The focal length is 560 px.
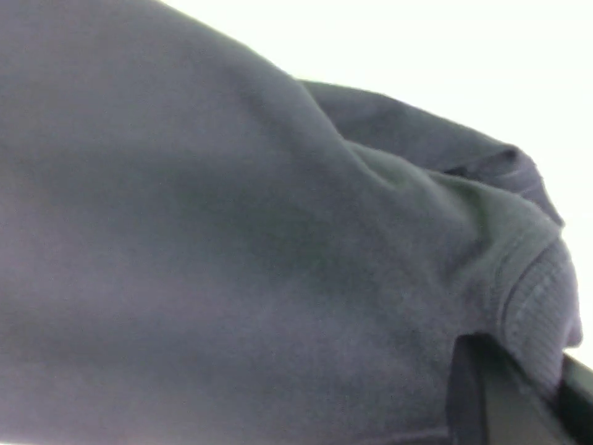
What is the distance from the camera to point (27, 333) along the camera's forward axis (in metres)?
0.175

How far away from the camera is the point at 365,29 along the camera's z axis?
0.190 metres

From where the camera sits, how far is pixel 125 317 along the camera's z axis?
0.560 ft

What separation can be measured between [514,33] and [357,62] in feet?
0.175

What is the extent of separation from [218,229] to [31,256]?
0.194ft

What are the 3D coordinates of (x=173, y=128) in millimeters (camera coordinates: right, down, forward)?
(-36, -28, 167)

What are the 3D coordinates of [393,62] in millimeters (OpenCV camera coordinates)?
(33, -55, 192)

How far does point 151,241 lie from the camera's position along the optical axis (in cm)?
16.8

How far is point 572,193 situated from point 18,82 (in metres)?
0.188

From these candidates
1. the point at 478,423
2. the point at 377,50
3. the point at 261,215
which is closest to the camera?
the point at 478,423

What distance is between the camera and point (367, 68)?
193mm

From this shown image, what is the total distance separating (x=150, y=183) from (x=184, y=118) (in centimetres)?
2.2

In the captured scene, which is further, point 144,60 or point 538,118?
point 538,118

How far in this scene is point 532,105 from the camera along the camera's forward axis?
0.195 m

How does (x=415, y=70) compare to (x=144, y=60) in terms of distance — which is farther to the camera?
(x=415, y=70)

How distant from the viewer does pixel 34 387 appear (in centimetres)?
17.7

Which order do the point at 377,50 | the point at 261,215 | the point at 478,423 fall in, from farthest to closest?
the point at 377,50, the point at 261,215, the point at 478,423

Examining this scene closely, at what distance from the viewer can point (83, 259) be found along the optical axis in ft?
0.560

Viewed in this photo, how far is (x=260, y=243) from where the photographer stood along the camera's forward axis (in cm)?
16.2

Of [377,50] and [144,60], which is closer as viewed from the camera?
[144,60]

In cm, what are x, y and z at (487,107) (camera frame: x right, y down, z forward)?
(6.6, -4.0, 19.5)

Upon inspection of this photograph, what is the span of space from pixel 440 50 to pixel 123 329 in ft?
0.453
